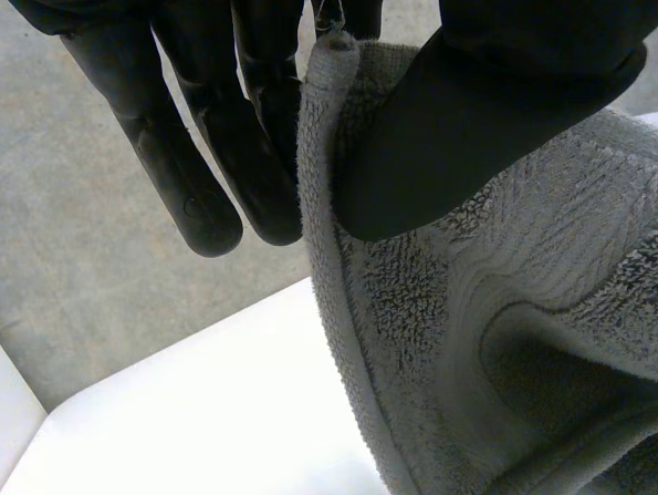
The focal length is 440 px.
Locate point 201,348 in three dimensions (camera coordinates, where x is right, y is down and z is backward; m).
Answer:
(-0.186, 0.148, -0.636)

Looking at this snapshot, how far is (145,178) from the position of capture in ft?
2.145

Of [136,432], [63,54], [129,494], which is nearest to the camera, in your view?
[129,494]

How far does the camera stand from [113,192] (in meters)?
0.643

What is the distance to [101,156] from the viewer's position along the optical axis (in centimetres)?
63.1

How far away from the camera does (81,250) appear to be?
25.25 inches

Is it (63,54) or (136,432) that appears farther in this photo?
(63,54)

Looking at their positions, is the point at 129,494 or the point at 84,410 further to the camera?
the point at 84,410

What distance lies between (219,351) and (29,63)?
47.2 cm

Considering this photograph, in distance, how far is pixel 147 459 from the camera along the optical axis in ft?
1.384

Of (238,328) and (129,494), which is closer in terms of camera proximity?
(129,494)

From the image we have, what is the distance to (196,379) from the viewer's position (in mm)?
548

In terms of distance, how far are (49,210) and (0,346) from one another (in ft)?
0.668

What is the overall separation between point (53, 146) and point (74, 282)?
199 millimetres

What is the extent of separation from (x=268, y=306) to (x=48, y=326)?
32.6 centimetres

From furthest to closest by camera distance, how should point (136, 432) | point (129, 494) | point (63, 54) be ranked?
point (63, 54), point (136, 432), point (129, 494)

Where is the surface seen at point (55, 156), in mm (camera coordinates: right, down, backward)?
(-389, -129, -614)

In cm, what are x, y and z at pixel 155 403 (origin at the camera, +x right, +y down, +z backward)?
(-21.1, 19.0, -52.5)

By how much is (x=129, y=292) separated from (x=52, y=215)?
155 mm

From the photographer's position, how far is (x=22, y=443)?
0.552 metres

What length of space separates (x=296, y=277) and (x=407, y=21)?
47.8 centimetres

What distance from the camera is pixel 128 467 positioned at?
420 millimetres

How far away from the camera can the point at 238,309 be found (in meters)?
0.722
